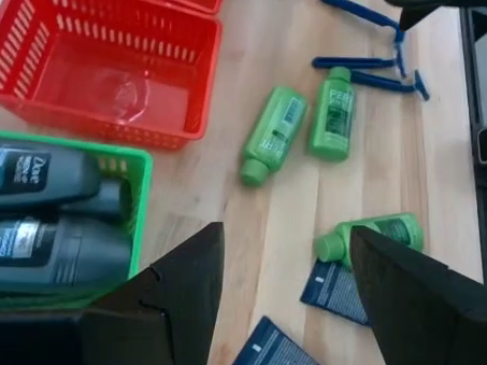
Prompt: I need the distance between the fingertips and the green basket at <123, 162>. Answer in cm. No need to be exact.
Response: 16

Prompt: What forward distance along the gripper's axis separates the fingertips from the green mini bottle at <267, 148> in cm? No need to be exact.
Response: 19

